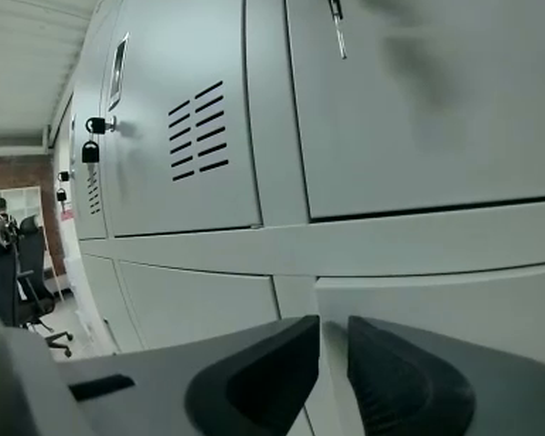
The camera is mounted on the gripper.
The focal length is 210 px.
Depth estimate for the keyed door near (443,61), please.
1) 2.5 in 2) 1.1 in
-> 1)
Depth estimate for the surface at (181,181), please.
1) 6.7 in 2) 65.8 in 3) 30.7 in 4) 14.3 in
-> 1)
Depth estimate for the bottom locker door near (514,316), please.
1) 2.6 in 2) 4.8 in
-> 1)
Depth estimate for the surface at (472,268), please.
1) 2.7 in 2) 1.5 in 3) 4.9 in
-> 1)
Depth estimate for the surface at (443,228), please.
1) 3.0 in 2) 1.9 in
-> 1)
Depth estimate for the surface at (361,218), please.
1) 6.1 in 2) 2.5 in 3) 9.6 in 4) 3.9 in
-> 4)
